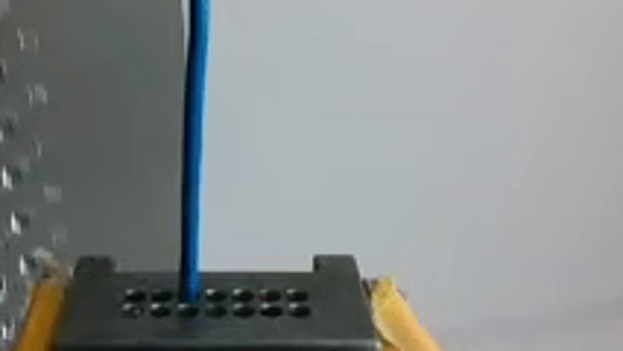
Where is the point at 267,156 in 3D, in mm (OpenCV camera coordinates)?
(-57, -25, 1143)

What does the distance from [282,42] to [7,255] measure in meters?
0.78

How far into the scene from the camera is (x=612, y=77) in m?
1.26

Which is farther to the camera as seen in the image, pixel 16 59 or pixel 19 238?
pixel 19 238

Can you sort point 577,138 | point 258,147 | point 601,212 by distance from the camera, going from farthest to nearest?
1. point 601,212
2. point 577,138
3. point 258,147

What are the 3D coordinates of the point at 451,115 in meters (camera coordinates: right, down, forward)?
(0.184, -0.079, 1.204)

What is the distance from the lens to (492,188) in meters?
1.30

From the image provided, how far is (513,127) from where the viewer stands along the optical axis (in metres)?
1.25

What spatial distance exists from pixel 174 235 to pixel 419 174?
93.8cm

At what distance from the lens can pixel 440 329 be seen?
1442 mm

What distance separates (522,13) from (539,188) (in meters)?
0.29

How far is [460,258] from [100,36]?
1.14m

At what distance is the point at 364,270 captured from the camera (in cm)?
131.5

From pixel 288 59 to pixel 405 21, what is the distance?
15.1cm

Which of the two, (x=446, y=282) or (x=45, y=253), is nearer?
(x=45, y=253)

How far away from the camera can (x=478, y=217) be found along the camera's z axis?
1.33 metres

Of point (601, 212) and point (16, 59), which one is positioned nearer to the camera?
point (16, 59)

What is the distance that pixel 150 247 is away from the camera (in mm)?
325

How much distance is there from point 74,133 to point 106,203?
0.105ft

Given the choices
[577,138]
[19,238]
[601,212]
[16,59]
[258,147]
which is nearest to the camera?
[16,59]

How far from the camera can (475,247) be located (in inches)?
53.53

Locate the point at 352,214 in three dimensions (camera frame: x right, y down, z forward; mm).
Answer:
(57, 55, 1247)

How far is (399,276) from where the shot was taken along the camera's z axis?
1344 mm
